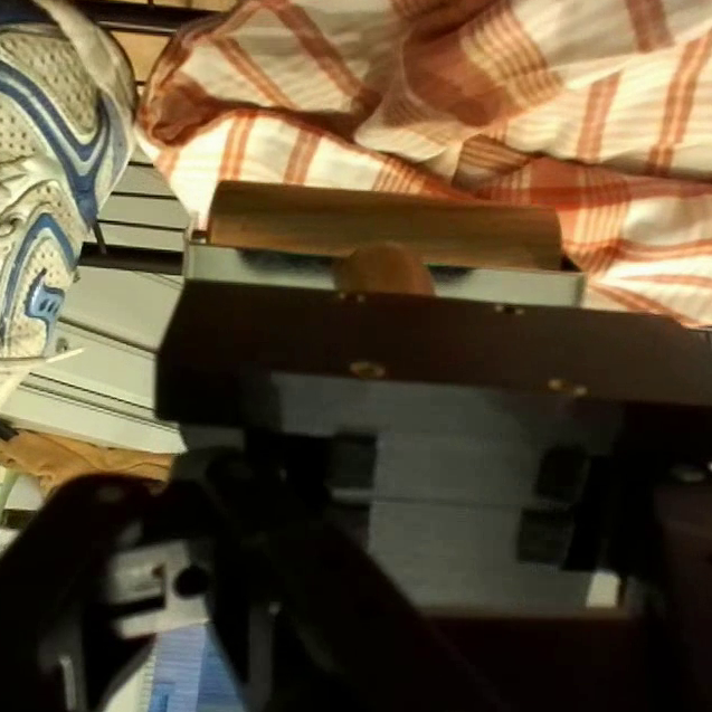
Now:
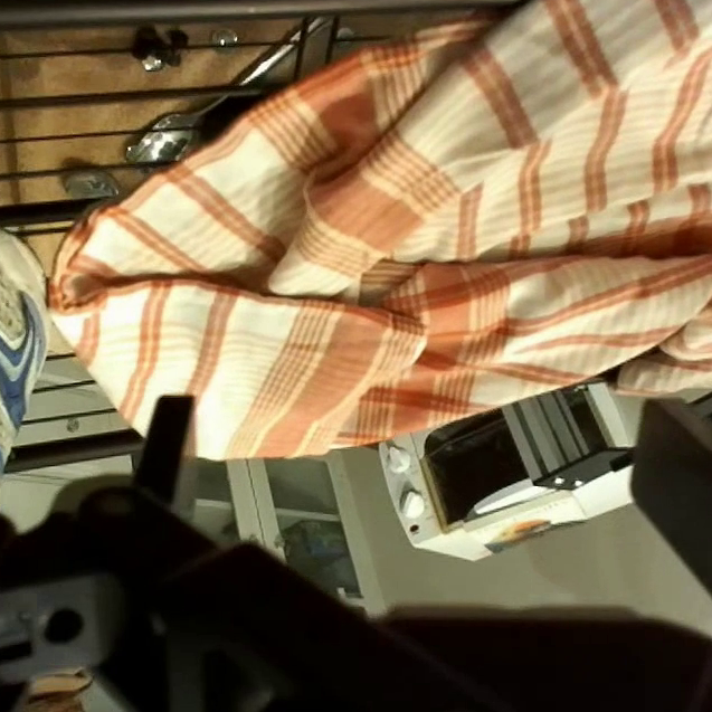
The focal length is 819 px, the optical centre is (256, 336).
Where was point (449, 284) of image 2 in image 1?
[560, 185]
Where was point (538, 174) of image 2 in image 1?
[695, 79]
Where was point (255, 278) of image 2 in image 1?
[347, 128]
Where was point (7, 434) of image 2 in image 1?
[75, 226]
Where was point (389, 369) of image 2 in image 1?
hidden
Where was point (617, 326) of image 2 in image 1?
out of view
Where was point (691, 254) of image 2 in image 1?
out of view
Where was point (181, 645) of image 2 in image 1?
on the gripper
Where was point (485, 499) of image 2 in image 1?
hidden
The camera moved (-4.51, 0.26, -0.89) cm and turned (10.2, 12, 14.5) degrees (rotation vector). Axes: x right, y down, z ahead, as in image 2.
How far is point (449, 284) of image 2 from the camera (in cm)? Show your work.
In image 1: (560, 185)
Lens distortion: small
Corrected for the turn = (560, 185) rotated by (-10.2, -12, -14.5) degrees = (348, 290)
Parallax in x = 348 − 449 = -101 px
Pixels from centre = 348 − 256 = 92 px
Depth = (focal length × move right − pixels from centre × move ahead) ÷ parallax = (819 × (-4.51) − 92 × (-0.89)) ÷ (-101) = (-3693.69 − (-81.88)) ÷ (-101) = -3611.81 ÷ (-101) = 35.8 cm
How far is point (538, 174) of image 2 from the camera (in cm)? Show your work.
In image 1: (695, 79)
Lens distortion: small
Corrected for the turn = (695, 79) rotated by (-10.2, -12, -14.5) degrees = (431, 176)
Parallax in x = 431 − 538 = -107 px
Pixels from centre = 431 − 256 = 175 px
Depth = (focal length × move right − pixels from centre × move ahead) ÷ parallax = (819 × (-4.51) − 175 × (-0.89)) ÷ (-107) = (-3693.69 − (-155.75)) ÷ (-107) = -3537.94 ÷ (-107) = 33.1 cm
